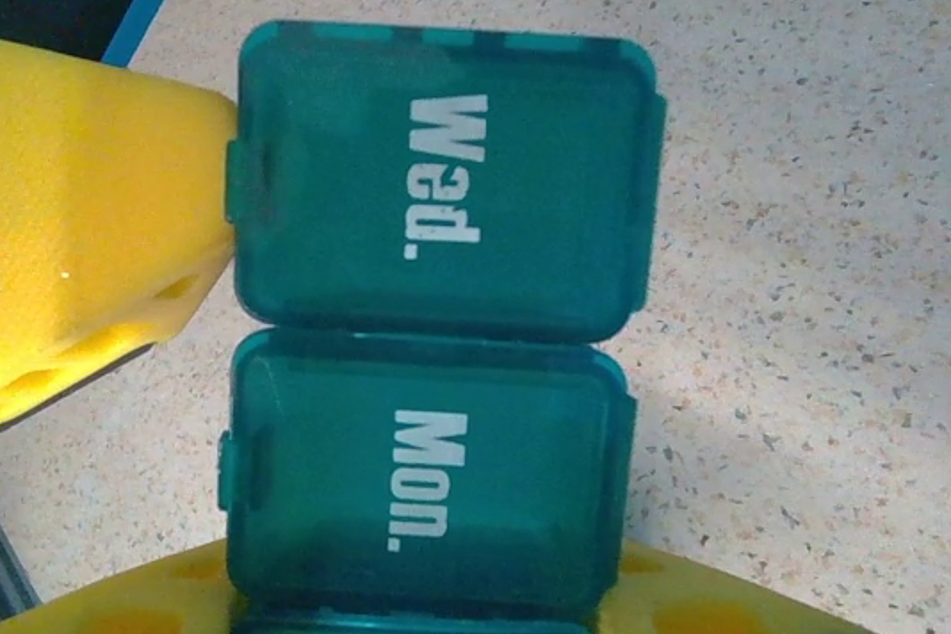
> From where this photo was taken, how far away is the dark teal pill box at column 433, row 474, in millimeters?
~68 mm
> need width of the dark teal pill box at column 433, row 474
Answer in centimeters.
~2.7 cm
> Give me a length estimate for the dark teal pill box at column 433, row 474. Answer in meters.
~0.040 m
